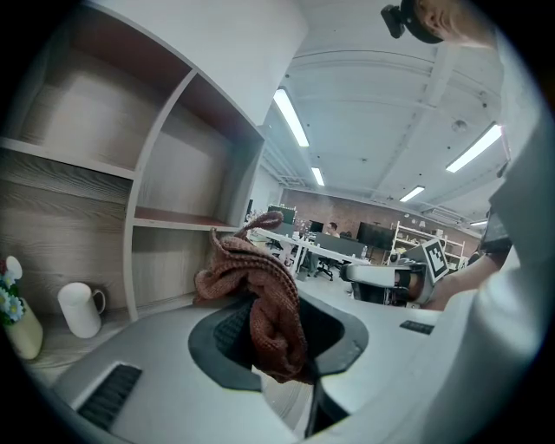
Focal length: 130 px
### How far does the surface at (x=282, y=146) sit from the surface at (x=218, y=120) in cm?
319.9

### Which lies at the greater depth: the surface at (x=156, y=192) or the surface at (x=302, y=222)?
surface at (x=302, y=222)

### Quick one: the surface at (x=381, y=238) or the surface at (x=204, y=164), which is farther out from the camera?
surface at (x=381, y=238)

